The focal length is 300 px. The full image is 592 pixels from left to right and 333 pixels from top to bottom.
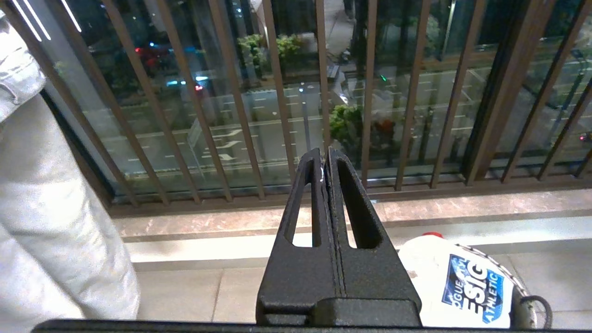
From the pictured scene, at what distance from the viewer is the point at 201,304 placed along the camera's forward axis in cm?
120.2

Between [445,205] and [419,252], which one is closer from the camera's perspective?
[419,252]

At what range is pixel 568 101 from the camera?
93.3 centimetres

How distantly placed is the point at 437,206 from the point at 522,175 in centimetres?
34.3

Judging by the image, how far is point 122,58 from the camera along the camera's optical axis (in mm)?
872

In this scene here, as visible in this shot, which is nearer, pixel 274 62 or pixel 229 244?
pixel 274 62

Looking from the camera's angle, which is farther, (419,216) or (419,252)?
(419,216)

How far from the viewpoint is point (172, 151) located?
1102mm

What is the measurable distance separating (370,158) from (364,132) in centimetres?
14.0

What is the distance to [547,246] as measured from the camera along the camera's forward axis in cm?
123.3

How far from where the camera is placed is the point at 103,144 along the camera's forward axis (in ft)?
3.652

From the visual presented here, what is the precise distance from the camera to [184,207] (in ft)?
4.168

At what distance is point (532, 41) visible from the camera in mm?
800

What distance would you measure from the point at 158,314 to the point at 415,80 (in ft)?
4.146

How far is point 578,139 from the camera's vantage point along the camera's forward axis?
3.365ft

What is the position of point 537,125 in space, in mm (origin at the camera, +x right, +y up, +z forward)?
(799, 148, 990)

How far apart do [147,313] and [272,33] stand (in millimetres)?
1149

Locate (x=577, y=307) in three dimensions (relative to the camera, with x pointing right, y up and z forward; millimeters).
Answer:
(1014, -494, 1079)

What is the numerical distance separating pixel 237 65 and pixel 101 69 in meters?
0.413

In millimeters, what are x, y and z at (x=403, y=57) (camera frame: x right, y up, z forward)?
(304, 322, 856)

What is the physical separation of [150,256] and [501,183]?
1.500 meters
